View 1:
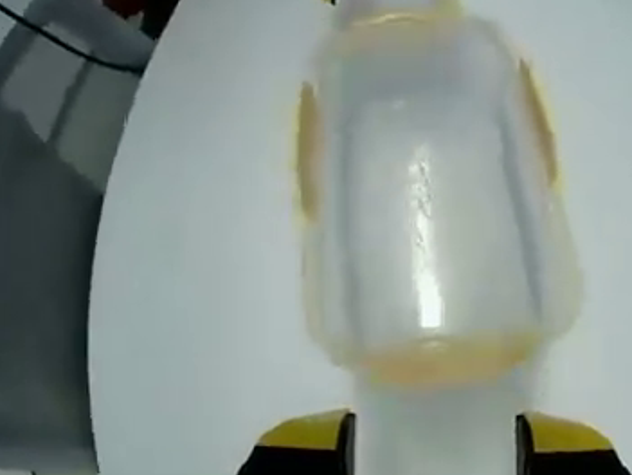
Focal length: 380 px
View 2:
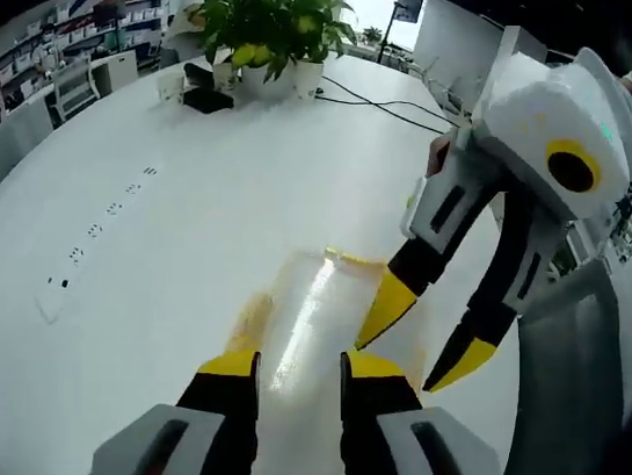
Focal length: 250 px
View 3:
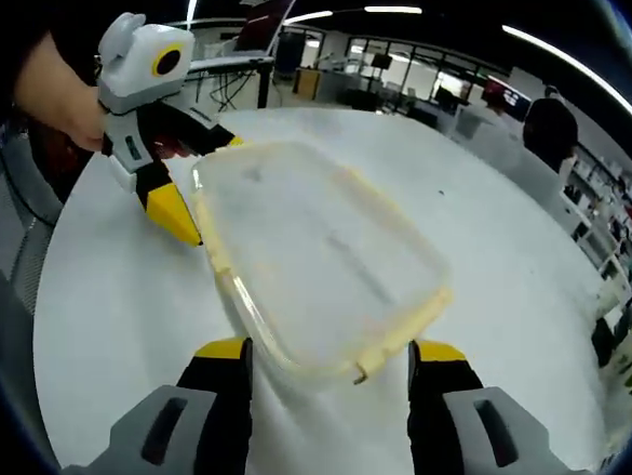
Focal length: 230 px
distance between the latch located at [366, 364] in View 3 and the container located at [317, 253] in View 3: 0.14 m
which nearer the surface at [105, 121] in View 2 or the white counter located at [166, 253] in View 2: the white counter located at [166, 253] in View 2
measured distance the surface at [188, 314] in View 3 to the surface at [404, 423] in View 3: 0.16 m
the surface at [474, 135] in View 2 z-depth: 0.10 m
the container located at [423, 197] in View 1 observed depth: 0.22 m
